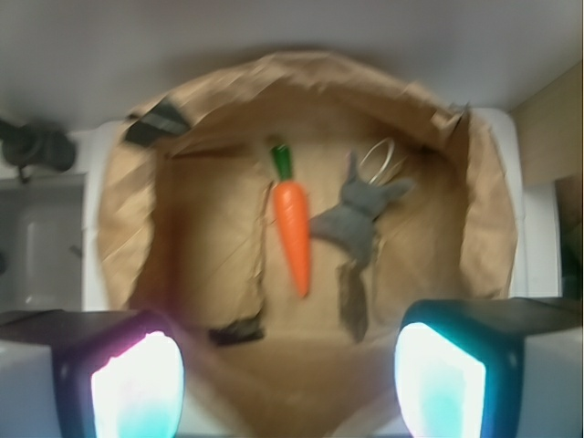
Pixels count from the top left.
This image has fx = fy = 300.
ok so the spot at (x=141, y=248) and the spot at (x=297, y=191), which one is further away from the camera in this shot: The spot at (x=297, y=191).
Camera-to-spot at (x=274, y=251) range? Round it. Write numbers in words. Twenty-seven centimetres.
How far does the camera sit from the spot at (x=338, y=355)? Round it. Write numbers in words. Twenty-four centimetres.
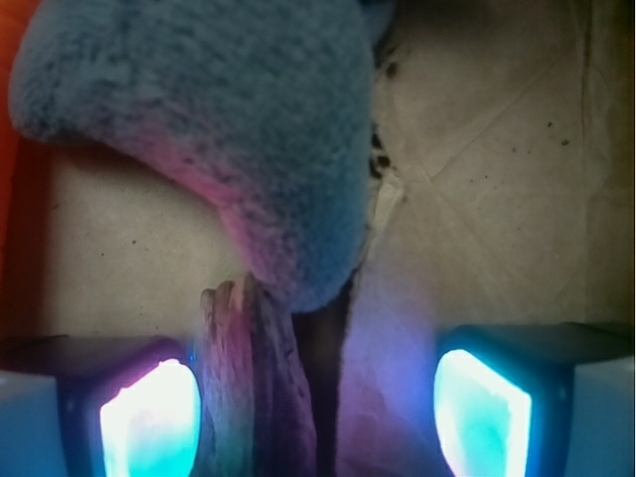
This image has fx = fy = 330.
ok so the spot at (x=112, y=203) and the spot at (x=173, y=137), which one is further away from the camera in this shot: The spot at (x=112, y=203).
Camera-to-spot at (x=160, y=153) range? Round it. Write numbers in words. Five centimetres.
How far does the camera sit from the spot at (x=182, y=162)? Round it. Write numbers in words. Five centimetres.
